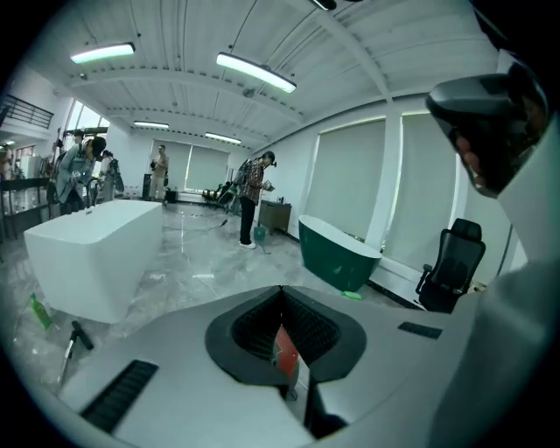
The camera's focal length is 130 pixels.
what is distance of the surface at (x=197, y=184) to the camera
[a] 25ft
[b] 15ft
b
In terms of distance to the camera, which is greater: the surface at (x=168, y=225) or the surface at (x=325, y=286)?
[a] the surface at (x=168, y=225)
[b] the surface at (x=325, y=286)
a
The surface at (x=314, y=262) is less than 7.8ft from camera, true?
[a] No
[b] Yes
b
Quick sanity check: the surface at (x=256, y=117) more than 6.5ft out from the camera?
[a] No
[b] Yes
b
